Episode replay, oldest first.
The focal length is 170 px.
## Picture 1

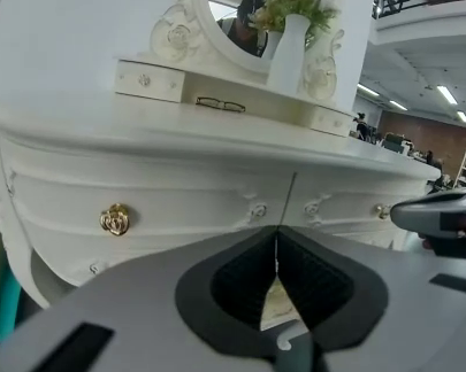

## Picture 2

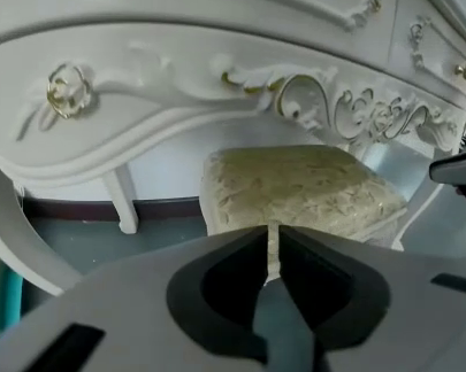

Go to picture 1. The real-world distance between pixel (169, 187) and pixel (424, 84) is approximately five hundred eleven centimetres.
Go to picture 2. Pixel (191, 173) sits sixty-three centimetres from the camera.
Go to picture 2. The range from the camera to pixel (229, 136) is fifty-five centimetres.
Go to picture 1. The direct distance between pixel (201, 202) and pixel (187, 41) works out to fifty centimetres.
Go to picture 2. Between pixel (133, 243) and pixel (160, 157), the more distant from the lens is pixel (133, 243).
